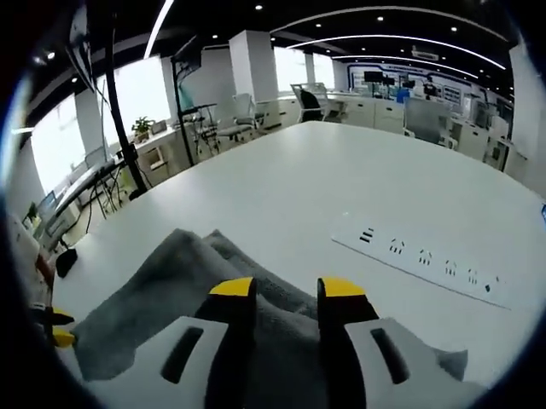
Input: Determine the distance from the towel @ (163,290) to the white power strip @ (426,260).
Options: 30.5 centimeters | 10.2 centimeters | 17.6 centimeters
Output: 30.5 centimeters
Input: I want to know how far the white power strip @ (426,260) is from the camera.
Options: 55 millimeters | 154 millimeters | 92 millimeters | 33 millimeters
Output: 154 millimeters
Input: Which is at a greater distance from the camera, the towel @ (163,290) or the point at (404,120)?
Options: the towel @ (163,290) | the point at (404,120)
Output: the point at (404,120)
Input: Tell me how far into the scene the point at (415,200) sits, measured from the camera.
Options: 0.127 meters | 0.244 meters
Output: 0.244 meters
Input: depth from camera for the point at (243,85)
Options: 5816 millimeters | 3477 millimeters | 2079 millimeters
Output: 3477 millimeters
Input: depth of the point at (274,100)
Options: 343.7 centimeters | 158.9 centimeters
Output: 343.7 centimeters
